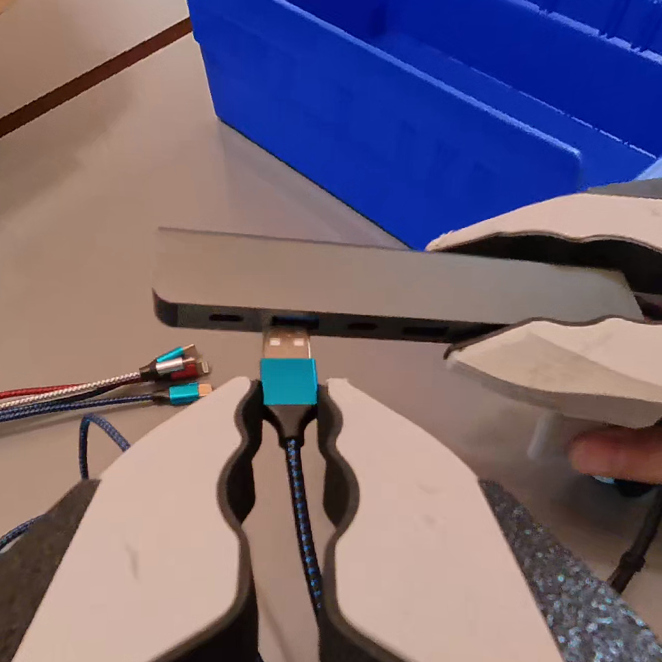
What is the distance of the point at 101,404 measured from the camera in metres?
0.267

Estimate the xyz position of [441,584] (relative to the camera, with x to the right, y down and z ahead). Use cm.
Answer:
(1.5, 3.5, 7.1)

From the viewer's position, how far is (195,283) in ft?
0.450

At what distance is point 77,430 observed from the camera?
0.262 meters

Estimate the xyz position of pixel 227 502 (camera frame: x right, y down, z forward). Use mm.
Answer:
(-17, 29, 86)

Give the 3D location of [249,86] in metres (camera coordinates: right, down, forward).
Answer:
(-0.055, -0.146, 0.382)

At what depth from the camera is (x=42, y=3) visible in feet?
1.779

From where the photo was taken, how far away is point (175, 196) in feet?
1.246

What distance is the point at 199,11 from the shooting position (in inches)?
14.77

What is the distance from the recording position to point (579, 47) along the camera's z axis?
0.426 m

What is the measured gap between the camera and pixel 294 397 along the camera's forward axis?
0.126m

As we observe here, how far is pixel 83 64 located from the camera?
481 millimetres

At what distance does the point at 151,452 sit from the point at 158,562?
0.027m
